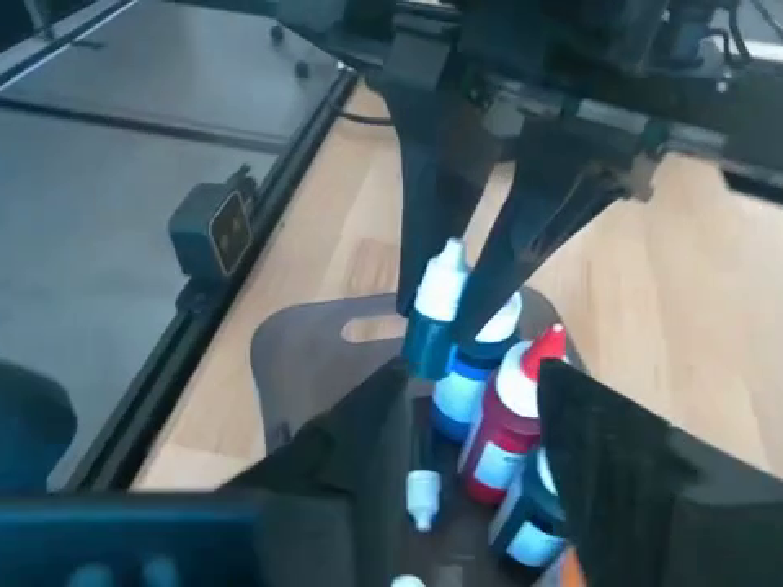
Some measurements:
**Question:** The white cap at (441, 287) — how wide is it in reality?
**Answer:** About 1.3 cm across.

